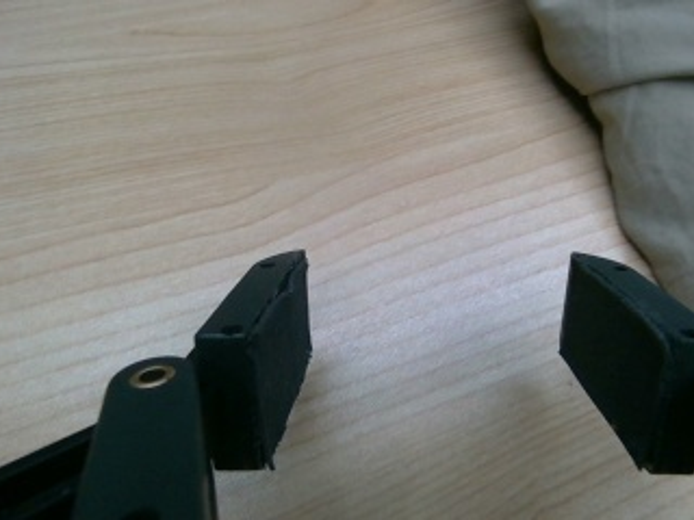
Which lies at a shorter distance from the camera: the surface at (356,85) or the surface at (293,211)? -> The surface at (293,211)
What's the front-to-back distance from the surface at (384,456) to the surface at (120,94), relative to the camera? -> 6.8cm
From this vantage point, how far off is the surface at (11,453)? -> 10.7cm
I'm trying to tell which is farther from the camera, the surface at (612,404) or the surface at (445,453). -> The surface at (445,453)
